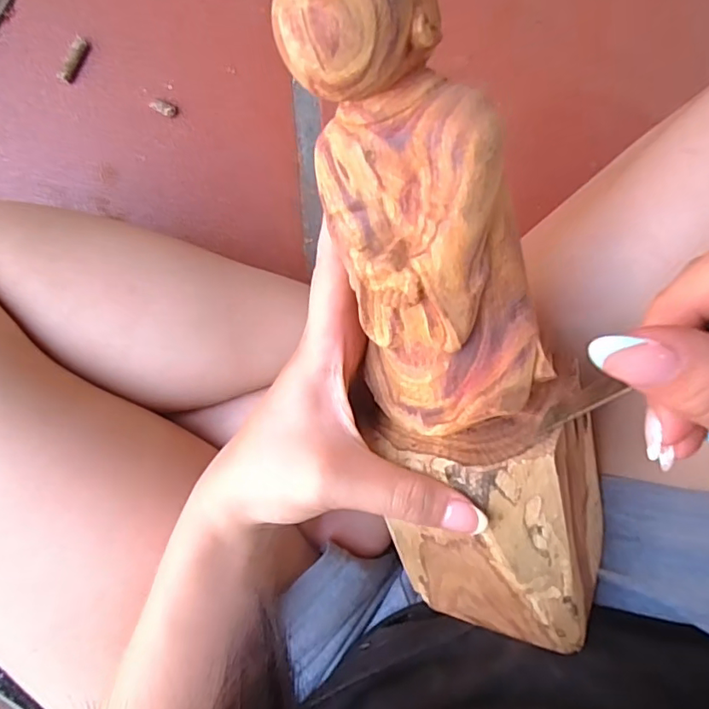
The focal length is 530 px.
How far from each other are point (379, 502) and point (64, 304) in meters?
0.188

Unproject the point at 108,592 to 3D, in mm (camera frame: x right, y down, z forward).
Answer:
(-118, 115, 254)

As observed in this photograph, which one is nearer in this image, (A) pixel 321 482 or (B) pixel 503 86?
(A) pixel 321 482

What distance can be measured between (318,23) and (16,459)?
21.9 cm

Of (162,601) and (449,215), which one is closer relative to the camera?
(449,215)

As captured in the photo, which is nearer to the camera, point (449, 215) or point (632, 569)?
point (449, 215)

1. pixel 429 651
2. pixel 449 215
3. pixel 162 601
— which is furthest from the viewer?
pixel 429 651

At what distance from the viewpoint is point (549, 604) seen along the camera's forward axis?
226mm

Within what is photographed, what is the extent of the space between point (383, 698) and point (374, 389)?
0.151 m

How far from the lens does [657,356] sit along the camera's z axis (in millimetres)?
123

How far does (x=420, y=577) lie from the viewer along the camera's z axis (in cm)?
26.2

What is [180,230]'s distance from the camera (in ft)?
1.260

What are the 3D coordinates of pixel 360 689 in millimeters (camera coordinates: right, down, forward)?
(3, 160, 255)

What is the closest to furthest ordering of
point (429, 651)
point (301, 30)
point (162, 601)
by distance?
point (301, 30), point (162, 601), point (429, 651)

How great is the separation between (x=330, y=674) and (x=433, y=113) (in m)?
0.264

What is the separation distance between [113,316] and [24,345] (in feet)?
0.142

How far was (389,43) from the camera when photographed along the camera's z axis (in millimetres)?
144

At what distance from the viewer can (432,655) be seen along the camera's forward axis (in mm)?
260

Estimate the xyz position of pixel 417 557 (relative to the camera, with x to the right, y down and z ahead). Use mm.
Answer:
(30, 95, 251)

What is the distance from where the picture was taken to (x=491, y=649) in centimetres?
25.4

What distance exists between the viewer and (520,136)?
391 mm

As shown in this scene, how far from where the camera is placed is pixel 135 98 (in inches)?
14.61
